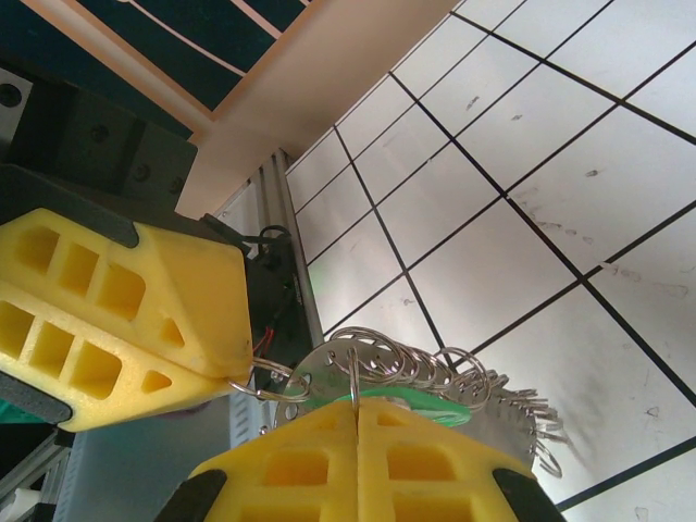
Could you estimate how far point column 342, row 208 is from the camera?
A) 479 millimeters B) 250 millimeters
A) 479 millimeters

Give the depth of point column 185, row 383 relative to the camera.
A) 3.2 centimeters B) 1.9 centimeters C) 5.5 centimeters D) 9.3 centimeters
D) 9.3 centimeters

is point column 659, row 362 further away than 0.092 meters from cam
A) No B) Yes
B) Yes

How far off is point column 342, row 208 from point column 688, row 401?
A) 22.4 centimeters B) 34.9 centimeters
B) 34.9 centimeters

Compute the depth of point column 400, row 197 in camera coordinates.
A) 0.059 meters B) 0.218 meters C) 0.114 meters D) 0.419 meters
D) 0.419 meters

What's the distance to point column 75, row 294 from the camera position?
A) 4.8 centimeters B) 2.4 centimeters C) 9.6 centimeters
C) 9.6 centimeters

